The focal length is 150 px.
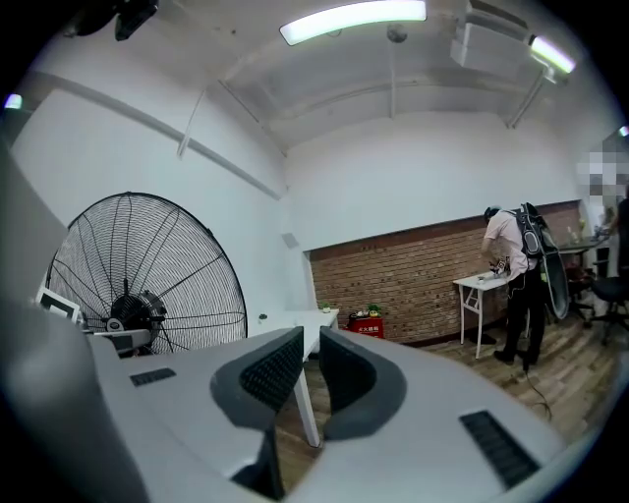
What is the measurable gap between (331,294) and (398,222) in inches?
44.77

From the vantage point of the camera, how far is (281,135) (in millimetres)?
1726

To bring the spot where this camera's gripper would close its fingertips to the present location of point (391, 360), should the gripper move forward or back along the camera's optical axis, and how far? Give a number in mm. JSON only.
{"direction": "back", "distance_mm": 47}

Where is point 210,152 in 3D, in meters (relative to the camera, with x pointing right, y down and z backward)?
(-0.781, -0.776, -0.846)

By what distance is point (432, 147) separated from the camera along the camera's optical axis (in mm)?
1285

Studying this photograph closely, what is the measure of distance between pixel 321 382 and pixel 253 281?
1168 mm

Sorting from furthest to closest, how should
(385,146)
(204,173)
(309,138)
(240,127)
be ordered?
(309,138) > (385,146) > (240,127) > (204,173)

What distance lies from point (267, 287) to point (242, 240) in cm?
48.5

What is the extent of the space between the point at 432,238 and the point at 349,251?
987 millimetres

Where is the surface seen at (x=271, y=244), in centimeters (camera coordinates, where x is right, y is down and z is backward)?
(-45.0, -12.4, -150.7)

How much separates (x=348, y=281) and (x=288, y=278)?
2.330 feet

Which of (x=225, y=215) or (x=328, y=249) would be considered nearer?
(x=225, y=215)

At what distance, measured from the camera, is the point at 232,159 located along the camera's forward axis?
1.03 metres

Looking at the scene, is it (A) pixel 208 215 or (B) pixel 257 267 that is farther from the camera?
(B) pixel 257 267

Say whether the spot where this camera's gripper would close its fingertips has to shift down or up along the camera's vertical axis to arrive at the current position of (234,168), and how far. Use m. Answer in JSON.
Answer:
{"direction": "up", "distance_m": 0.805}

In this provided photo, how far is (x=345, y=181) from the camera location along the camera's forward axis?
65.08 inches

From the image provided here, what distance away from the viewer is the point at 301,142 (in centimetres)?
190.8

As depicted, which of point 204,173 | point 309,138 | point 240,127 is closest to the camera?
point 204,173

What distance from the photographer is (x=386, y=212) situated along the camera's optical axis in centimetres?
148.7

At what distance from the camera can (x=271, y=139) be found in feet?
5.51

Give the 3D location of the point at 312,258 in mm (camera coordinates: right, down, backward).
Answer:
(-39, 37, -1924)

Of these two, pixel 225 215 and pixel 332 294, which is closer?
pixel 225 215

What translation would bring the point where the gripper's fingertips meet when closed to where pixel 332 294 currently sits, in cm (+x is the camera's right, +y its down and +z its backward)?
(22.6, 42.1, -169.5)

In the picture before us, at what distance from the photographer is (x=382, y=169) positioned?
4.935 feet

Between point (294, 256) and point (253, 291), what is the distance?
0.75 meters

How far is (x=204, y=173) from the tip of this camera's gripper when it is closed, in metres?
1.26

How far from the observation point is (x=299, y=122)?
61.46 inches
